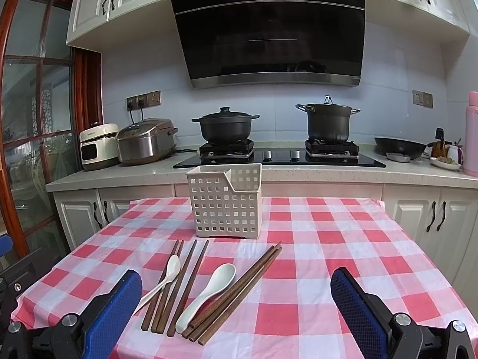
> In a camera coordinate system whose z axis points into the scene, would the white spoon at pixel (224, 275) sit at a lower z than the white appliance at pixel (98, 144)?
yes
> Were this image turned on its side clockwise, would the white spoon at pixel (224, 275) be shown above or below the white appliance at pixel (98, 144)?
below
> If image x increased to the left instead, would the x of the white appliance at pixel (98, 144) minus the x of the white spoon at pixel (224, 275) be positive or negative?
positive
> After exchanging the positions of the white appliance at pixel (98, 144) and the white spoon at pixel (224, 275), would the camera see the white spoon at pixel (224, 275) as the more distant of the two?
yes
